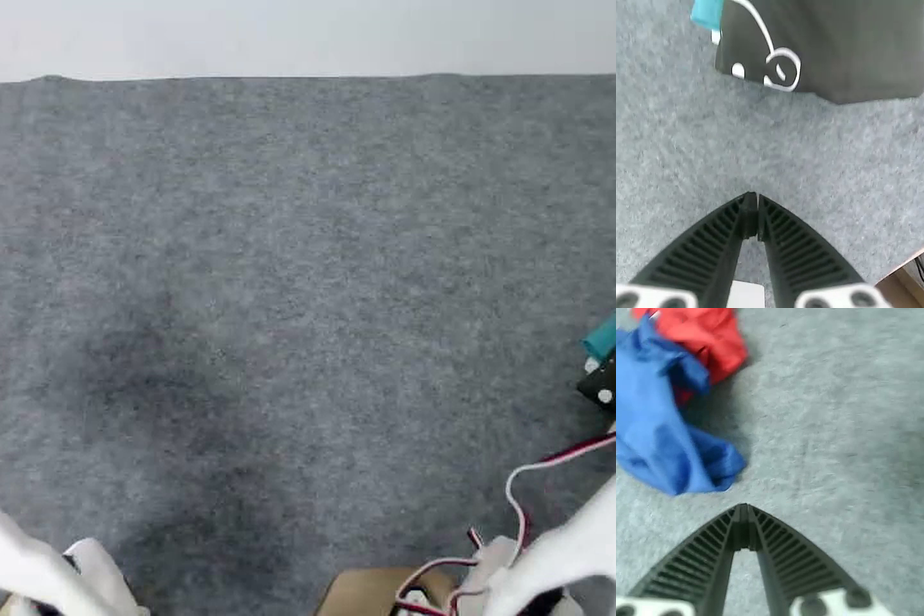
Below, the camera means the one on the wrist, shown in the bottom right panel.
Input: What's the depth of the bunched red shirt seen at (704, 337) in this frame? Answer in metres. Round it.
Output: It's 0.27 m away.
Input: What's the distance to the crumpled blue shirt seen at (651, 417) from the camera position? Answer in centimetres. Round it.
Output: It's 25 cm away.
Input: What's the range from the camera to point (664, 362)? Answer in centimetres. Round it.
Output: Roughly 25 cm from the viewpoint.
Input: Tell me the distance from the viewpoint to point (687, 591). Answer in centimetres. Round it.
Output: Looks like 8 cm.
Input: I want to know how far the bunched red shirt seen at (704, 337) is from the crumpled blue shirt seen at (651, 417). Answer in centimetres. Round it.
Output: approx 9 cm
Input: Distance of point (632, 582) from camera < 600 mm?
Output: Yes
